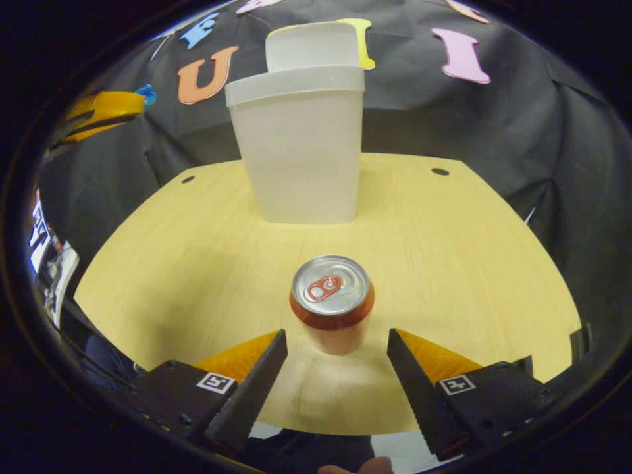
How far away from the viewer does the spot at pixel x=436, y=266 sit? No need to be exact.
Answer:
10 inches
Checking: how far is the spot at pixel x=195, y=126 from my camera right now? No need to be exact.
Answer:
25 inches
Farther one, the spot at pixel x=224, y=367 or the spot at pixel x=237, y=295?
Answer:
the spot at pixel x=237, y=295
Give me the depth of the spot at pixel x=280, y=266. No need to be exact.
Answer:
12 inches
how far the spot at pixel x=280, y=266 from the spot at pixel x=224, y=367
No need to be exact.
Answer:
9 inches
